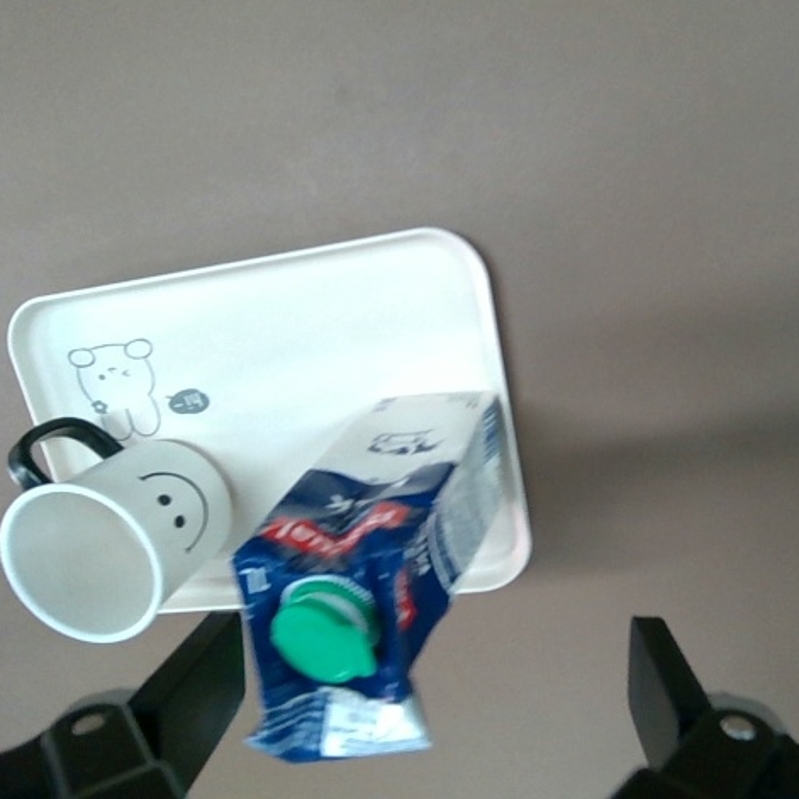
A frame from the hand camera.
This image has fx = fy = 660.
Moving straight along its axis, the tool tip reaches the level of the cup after 9.5 inches.
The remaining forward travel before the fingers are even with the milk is 1.9 inches.
